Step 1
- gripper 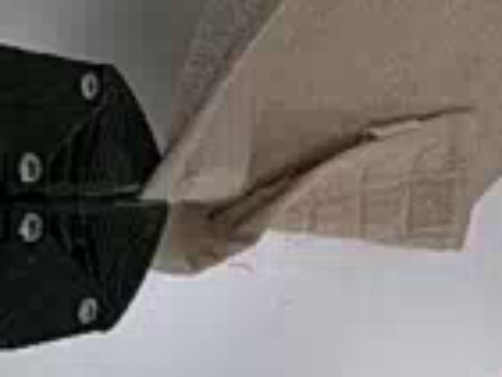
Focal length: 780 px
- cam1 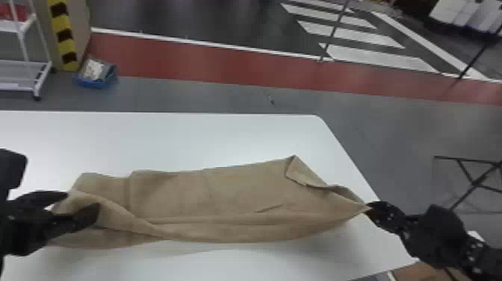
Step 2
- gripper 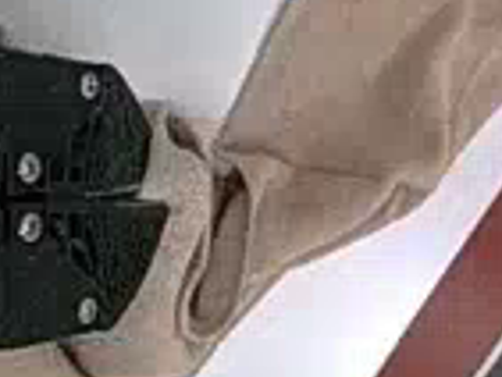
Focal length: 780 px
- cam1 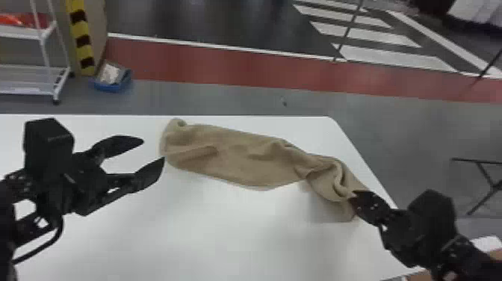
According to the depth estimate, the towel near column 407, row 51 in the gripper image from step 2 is 44.6 centimeters from the camera.
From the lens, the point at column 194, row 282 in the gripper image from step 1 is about 41.4 centimeters away.
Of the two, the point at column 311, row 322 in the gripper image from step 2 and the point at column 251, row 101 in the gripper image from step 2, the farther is the point at column 311, row 322 in the gripper image from step 2.
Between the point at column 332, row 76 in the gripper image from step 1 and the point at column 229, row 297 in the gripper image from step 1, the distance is 14.2 centimeters.
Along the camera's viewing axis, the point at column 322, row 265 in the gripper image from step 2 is 53.0 centimeters out.
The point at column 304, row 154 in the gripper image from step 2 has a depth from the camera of 44.3 centimeters.
